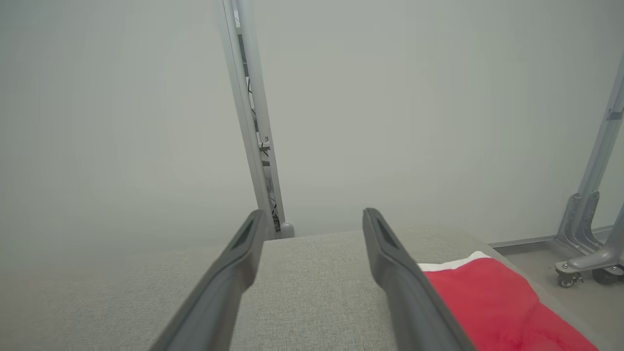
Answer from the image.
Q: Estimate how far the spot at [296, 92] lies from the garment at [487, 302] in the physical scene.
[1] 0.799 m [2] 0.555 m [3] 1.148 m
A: [2]
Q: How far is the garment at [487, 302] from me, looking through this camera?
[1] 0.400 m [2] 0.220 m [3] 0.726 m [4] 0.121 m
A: [2]
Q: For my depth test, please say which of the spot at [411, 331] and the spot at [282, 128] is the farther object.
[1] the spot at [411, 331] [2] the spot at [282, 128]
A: [2]
